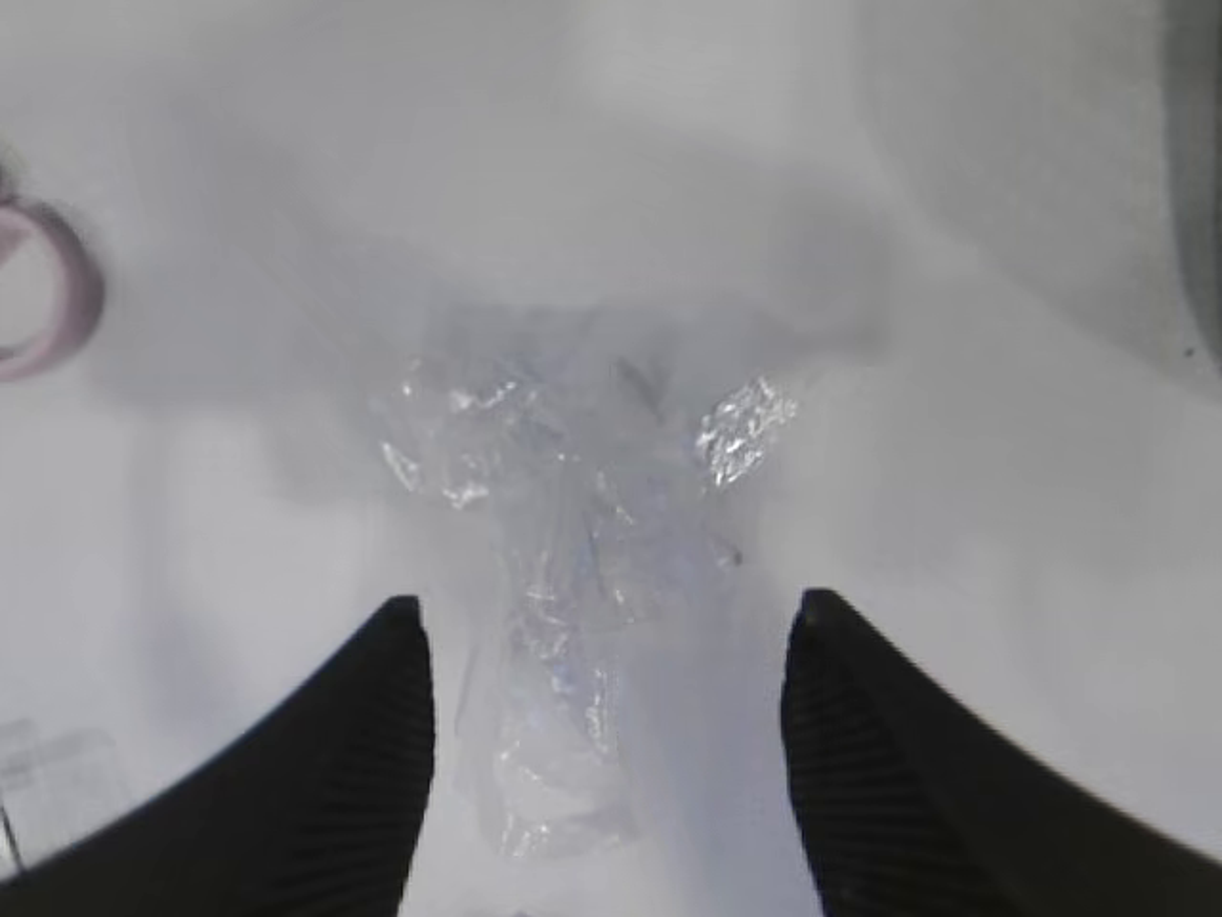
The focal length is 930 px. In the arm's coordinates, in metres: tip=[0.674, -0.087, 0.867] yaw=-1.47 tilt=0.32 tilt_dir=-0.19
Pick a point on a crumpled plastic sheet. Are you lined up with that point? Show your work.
Crumpled plastic sheet: at (564, 575)
Spot straight below the gripper: (566, 505)
Error right in the image: about -0.001 m
Error up in the image: about -0.015 m
Image right, in the arm's axes = (cos(yaw), sin(yaw)) = (cos(-1.47), sin(-1.47)) = (0.101, -0.995)
Image up, in the arm's axes = (-sin(yaw), cos(yaw)) = (0.995, 0.101)
Move = error right * image right + error up * image up = -0.001 * (0.101, -0.995) + (-0.015) * (0.995, 0.101) = (-0.015, -0.001) m
Goal = tip + move = (0.674, -0.087) + (-0.015, -0.001) = (0.659, -0.088) m
Length of the move = sqrt((-0.015)^2 + (-0.001)^2) = 0.015 m
Lined up (within 0.02 m)? 0.015 < 0.02, so yes
